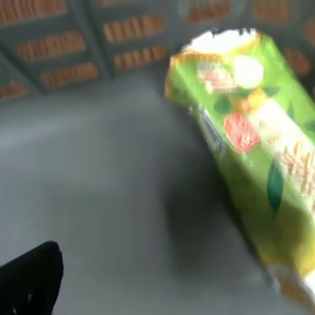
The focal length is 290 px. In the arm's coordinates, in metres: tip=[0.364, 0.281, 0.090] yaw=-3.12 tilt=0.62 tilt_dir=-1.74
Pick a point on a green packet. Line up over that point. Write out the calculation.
Green packet: pixel (282, 166)
Going straight down, the gripper lands at: (176, 234)
Error right in the picture ≈ 0.043 m
Error up in the picture ≈ 0.036 m
Picture right, in the arm's axes = (cos(yaw), sin(yaw)) = (cos(-3.12), sin(-3.12)) = (-1.000, -0.022)
Picture up, in the arm's axes = (-sin(yaw), cos(yaw)) = (0.022, -1.000)
Move = error right × picture right + error up × picture up = 0.043 × (-1.000, -0.022) + 0.036 × (0.022, -1.000) = (-0.042, -0.037) m
New position = tip + move = (0.364, 0.281) + (-0.042, -0.037) = (0.322, 0.244) m
Length of the move = √((-0.042)² + (-0.037)²) = 0.056 m
Lined up to begin with (within 0.02 m)? 0.056 ≥ 0.02, so no
